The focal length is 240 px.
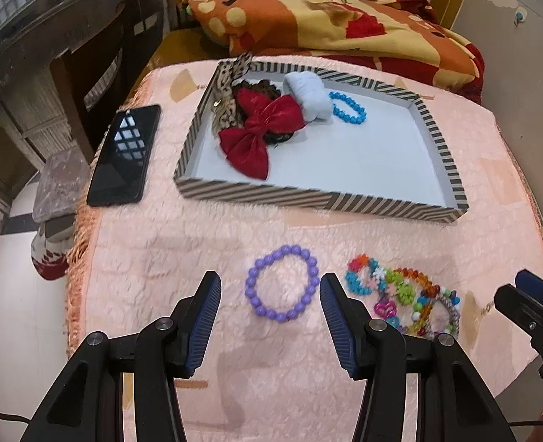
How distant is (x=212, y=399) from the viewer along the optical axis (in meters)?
0.159

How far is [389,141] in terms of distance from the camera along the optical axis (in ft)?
0.979

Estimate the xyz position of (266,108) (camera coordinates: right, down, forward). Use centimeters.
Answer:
(-0.5, -12.5, 25.0)

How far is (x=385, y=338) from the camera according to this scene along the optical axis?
68 mm

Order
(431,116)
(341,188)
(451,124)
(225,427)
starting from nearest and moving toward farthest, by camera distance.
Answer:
1. (225,427)
2. (341,188)
3. (431,116)
4. (451,124)

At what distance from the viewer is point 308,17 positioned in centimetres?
28.0

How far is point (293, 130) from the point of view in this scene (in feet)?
0.853

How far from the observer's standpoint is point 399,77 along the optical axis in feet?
1.149

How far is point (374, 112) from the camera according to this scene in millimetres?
323

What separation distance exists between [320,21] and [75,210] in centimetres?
73.7

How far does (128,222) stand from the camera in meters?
0.221

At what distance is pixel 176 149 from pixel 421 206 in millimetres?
280

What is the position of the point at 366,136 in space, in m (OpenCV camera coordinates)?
(0.128, -0.114, 0.296)

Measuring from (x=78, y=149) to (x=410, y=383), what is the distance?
95.8cm

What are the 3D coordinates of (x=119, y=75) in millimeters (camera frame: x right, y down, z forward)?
(-366, -353, 423)

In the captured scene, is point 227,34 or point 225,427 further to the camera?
point 227,34

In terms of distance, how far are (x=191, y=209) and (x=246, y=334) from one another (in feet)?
0.425

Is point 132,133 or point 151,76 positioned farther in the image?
point 151,76

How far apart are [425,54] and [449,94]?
115mm

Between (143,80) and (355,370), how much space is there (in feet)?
1.408

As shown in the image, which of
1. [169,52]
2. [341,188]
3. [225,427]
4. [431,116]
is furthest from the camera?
[169,52]

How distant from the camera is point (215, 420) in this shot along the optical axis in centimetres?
15.0

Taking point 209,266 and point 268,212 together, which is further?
point 268,212
